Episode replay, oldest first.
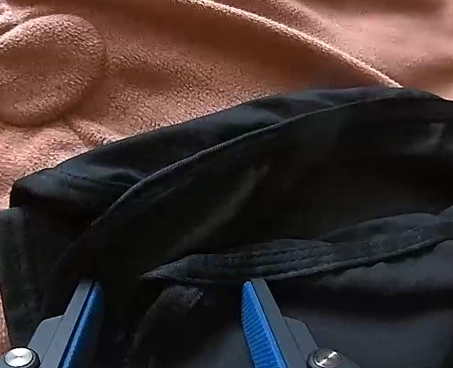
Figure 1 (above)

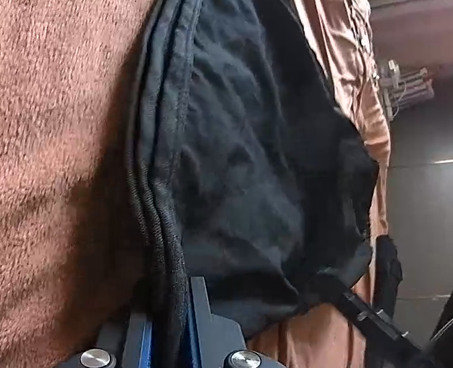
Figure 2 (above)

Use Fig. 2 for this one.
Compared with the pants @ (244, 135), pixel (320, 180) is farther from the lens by 3.4 in.
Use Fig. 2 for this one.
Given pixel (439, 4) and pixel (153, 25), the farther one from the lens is pixel (439, 4).
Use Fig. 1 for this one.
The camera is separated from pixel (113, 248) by 4.1 in.
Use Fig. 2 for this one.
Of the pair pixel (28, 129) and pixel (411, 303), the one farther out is pixel (411, 303).
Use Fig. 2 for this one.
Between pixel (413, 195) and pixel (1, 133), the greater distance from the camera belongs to pixel (413, 195).
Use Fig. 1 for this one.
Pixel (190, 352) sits 4.2 in from the camera.
